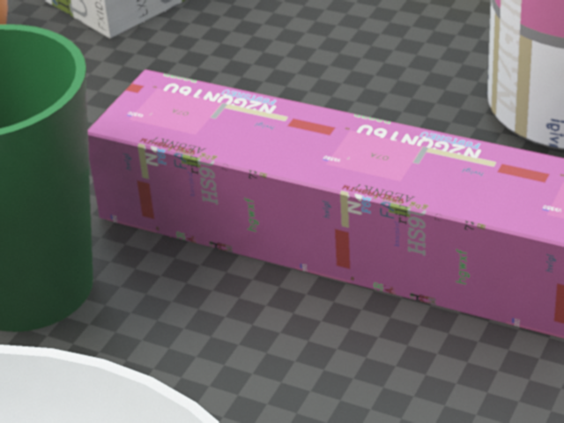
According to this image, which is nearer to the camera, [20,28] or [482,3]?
[20,28]

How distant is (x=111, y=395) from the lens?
0.406 m

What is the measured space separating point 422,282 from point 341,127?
64 millimetres

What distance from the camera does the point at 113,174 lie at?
52.5 cm

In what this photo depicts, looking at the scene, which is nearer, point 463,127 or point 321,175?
point 321,175

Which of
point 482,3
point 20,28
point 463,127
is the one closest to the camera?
point 20,28

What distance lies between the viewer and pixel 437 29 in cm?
63.6

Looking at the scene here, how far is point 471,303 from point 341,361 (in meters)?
0.049

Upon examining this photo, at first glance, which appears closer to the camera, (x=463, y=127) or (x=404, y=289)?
(x=404, y=289)

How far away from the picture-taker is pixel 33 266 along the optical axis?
477 mm

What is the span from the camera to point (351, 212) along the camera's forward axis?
48.5 cm

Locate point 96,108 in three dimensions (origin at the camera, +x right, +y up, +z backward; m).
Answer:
(-0.078, 0.043, -0.603)

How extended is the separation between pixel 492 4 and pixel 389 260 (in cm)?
12.4

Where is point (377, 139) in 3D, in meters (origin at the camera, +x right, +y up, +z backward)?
(0.034, 0.025, -0.504)

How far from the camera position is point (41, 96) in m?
0.494

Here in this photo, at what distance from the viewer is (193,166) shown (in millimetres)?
505

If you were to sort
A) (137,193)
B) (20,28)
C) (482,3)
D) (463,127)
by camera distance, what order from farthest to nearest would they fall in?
(482,3) → (463,127) → (137,193) → (20,28)

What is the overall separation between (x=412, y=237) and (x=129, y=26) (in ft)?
0.737

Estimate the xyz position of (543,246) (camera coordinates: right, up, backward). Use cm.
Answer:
(8.3, -1.1, -45.8)

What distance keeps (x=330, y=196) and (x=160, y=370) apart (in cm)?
8.2

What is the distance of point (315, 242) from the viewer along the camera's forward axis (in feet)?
1.645

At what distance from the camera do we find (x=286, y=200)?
1.624 feet
